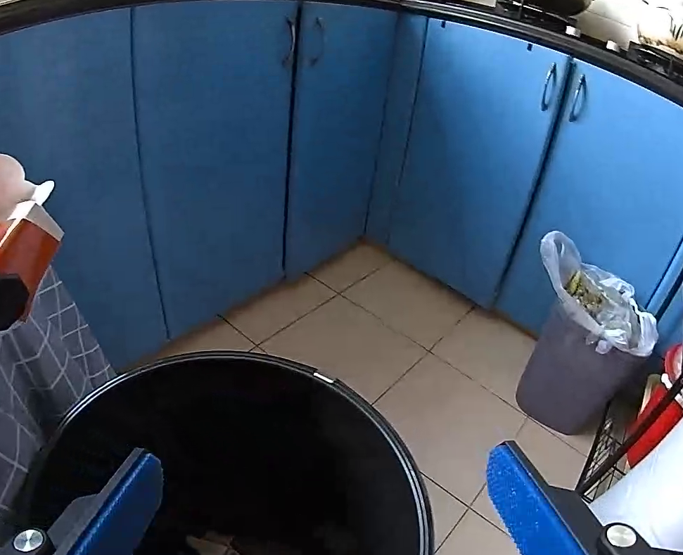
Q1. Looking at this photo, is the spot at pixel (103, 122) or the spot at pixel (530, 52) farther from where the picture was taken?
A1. The spot at pixel (530, 52).

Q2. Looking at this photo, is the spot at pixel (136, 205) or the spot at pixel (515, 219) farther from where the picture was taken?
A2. The spot at pixel (515, 219).

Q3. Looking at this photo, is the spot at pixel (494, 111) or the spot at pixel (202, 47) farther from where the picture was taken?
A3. The spot at pixel (494, 111).

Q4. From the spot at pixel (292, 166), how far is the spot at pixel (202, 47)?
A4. 379mm.

